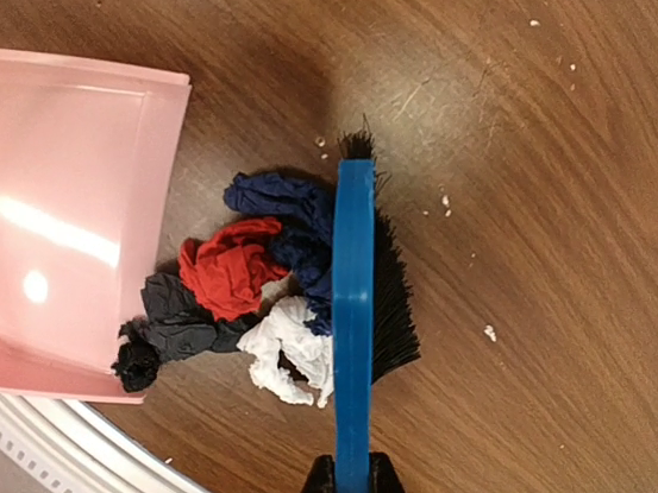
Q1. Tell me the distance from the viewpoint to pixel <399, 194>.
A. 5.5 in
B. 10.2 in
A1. A.

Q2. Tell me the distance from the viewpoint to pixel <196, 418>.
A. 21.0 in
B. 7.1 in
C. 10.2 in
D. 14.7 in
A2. B.

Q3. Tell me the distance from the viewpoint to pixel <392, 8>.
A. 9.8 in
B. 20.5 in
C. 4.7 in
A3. C.

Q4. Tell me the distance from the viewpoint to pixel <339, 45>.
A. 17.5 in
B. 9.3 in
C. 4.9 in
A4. C.

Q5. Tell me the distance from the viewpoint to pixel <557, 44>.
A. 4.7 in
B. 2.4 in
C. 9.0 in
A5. A.

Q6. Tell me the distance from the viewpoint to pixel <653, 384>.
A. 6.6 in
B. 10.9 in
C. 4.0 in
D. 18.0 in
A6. A.

